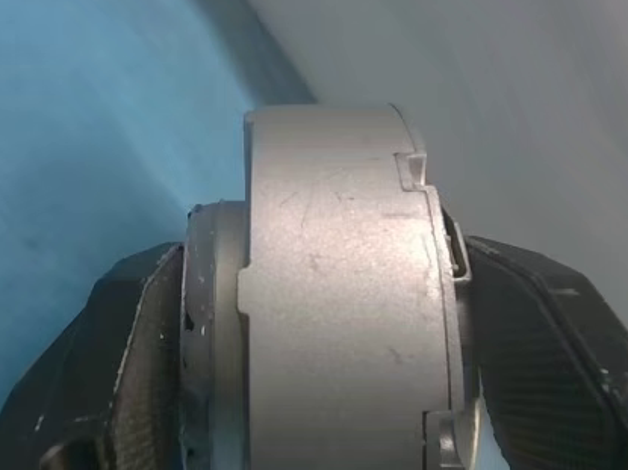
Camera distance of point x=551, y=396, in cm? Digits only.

7.5

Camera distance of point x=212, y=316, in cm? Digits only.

8.8

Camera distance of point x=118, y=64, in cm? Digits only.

21.4

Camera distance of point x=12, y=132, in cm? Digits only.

13.3

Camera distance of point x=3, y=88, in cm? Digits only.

13.9

